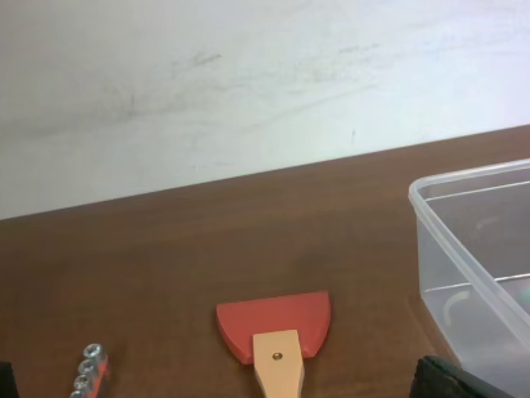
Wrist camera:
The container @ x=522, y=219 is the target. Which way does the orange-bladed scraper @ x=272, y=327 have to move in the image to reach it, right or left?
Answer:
right
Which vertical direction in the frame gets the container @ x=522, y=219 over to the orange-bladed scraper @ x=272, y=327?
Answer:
down
